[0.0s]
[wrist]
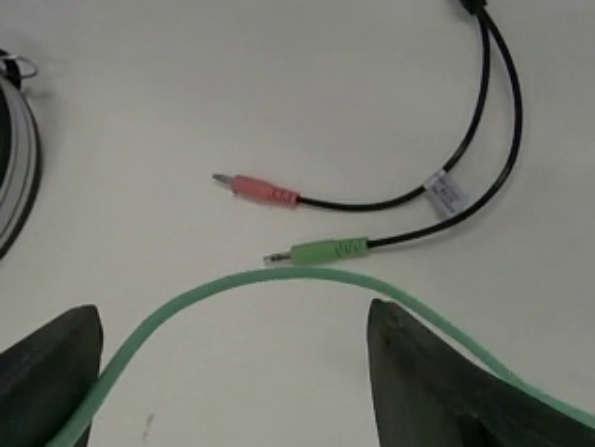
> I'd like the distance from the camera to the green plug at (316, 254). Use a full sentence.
Measured from the camera, the green plug at (316, 254) is 30.7cm away.
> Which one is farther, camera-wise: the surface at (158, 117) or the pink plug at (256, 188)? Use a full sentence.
Between the pink plug at (256, 188) and the surface at (158, 117), the one that lies farther from the camera is the surface at (158, 117).
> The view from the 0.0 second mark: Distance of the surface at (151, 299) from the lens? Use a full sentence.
The surface at (151, 299) has a depth from the camera of 34.3cm.
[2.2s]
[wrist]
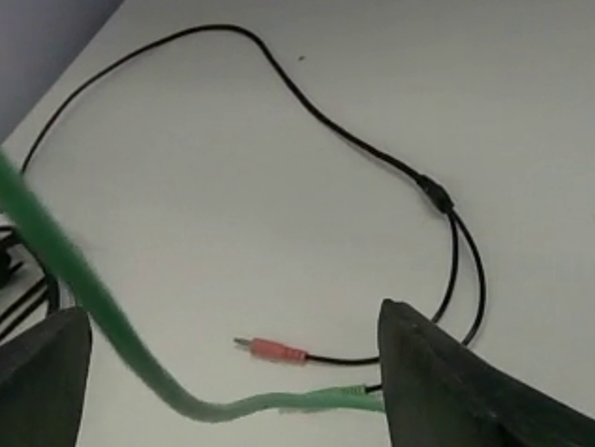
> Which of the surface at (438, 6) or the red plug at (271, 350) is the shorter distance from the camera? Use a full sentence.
Of the surface at (438, 6) and the red plug at (271, 350), nearest the camera position is the red plug at (271, 350).
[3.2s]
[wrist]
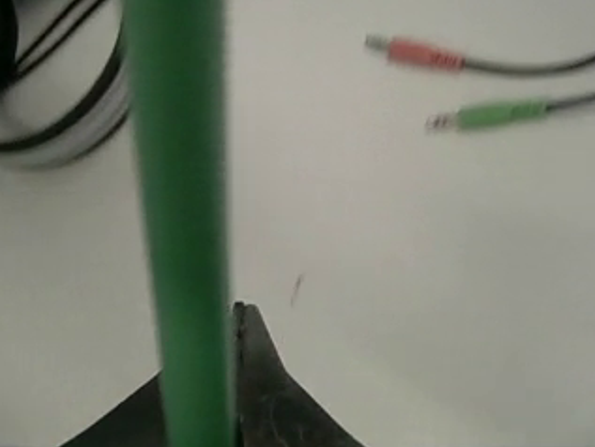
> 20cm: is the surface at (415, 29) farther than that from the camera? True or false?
True.
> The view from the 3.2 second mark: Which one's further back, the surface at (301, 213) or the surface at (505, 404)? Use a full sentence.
Measured from the camera, the farther of the surface at (301, 213) and the surface at (505, 404) is the surface at (301, 213).
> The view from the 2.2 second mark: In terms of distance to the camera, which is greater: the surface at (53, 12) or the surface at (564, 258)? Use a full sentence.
As for the surface at (53, 12) and the surface at (564, 258), the farther away is the surface at (53, 12).
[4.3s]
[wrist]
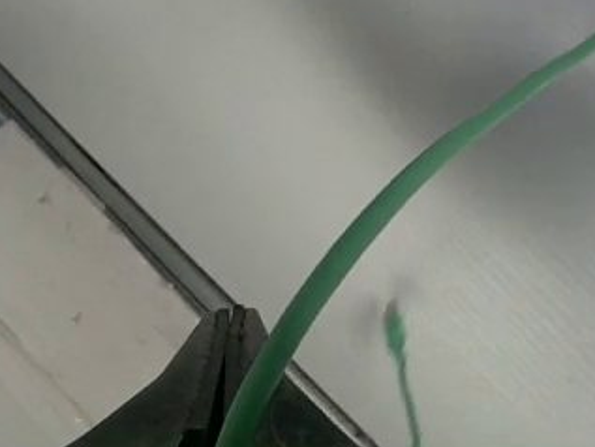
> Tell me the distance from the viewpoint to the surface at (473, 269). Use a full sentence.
Looking through the camera, the surface at (473, 269) is about 37.9cm away.
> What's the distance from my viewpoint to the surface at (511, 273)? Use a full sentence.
Looking through the camera, the surface at (511, 273) is about 37.6cm away.
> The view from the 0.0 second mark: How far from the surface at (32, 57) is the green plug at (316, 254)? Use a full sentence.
The surface at (32, 57) lies at a distance from the green plug at (316, 254) of about 26.2cm.
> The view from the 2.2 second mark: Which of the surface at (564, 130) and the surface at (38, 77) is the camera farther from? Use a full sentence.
For the surface at (564, 130) versus the surface at (38, 77), the deeper object is the surface at (38, 77).
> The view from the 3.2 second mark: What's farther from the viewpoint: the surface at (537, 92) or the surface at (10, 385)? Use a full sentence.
Depth comparison of the surface at (537, 92) and the surface at (10, 385): the farther is the surface at (10, 385).
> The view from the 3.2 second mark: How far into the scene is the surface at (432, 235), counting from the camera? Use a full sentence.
The estimated depth of the surface at (432, 235) from the camera is 29.6cm.
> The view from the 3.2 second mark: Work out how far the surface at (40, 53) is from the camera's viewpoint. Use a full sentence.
Along the camera's viewing axis, the surface at (40, 53) is 44.9cm out.
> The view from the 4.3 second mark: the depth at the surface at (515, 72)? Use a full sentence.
In camera coordinates, the surface at (515, 72) has a depth of 37.1cm.
